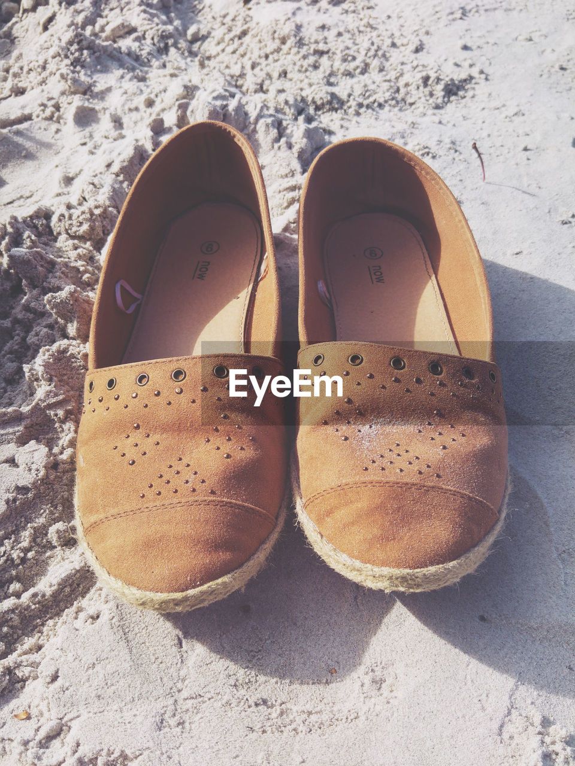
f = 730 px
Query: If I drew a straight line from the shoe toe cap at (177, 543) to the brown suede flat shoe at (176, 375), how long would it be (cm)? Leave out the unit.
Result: 7.6
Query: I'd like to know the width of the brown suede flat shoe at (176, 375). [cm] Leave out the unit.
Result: 8.7
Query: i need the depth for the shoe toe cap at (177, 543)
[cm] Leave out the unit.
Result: 29.5
